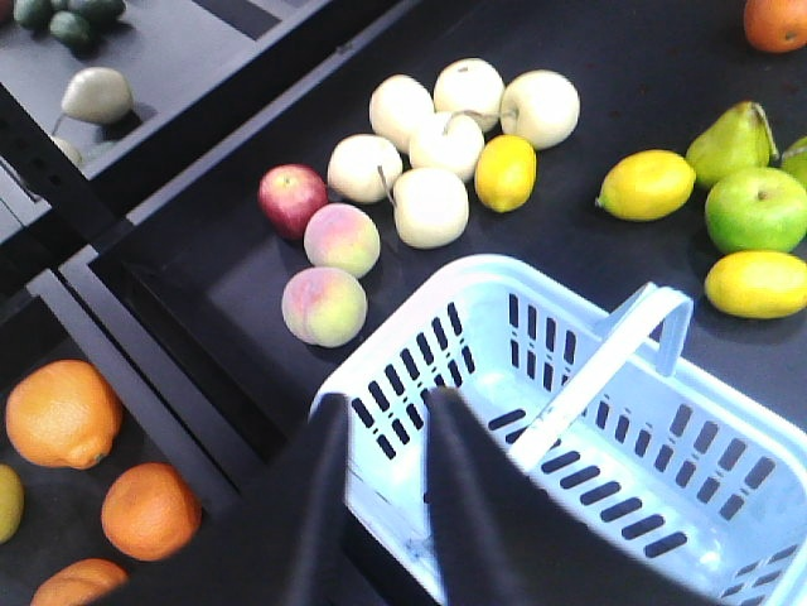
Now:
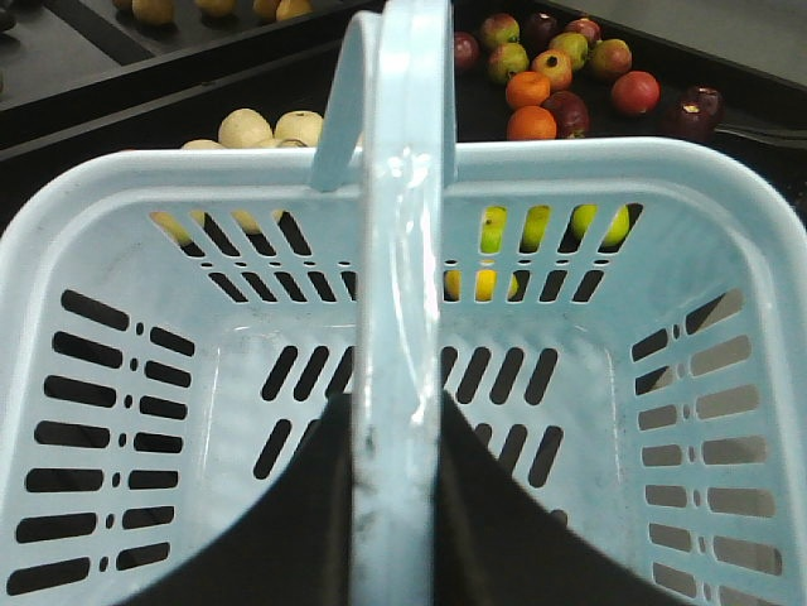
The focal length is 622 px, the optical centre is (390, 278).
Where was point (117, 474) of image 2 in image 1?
out of view
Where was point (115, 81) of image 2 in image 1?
[243, 73]
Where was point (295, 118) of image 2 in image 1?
[458, 77]
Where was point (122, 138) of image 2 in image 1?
[267, 148]
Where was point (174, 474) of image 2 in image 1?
out of view
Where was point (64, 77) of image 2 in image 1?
[189, 66]
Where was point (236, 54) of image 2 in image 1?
out of view
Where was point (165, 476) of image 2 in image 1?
out of view
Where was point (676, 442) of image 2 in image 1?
out of view
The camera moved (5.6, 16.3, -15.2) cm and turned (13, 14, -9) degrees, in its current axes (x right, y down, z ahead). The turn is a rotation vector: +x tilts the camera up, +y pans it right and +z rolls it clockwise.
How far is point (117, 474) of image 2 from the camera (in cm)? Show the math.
In image 1: out of view, so can't triangulate
Depth: about 27.1 cm
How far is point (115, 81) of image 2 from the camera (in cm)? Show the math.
In image 1: (243, 73)
Lens distortion: small
With the camera's turn undone = (243, 73) rotated by (-13, -14, 9) degrees = (108, 177)
Parallax in y = 177 - 81 = 96 px
Pixels from centre = 177 - 278 = -101 px
Depth = (focal length * move down - pixels from centre * move ahead) / parallax = (622 * 16.3 - (-101) * (-15.2)) / 96 = (10138.6 - 1535.2) / 96 = 8603.4 / 96 = 89.6 cm
